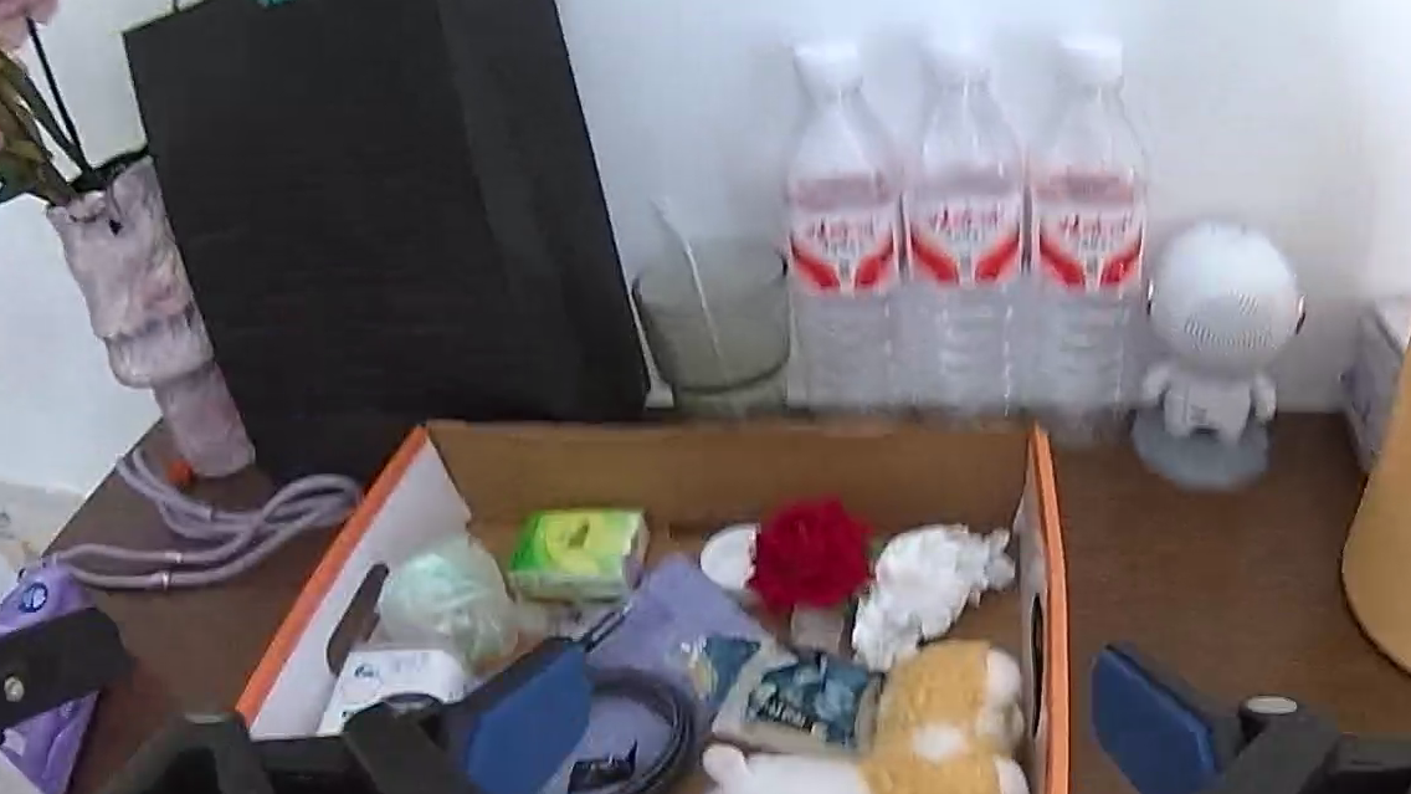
Q1. Which direction, right or left as seen by the camera, moves the green tissue pack horizontally farther from the blue packet @ (805,696)?
A1. left

Q2. Which would survive longer if the image were gradually cropped from the right: the white figurine or the blue packet @ (805,696)?
A2. the blue packet

Q3. Suppose the black paper bag @ (383,187) gets nudged to the left in the picture; would it end up more centred?
A3. no

Q4. If the arm must grab whichever item is horizontally nearer the right edge of the image, which does it take, the white crumpled tissue or the green tissue pack?
A4. the white crumpled tissue

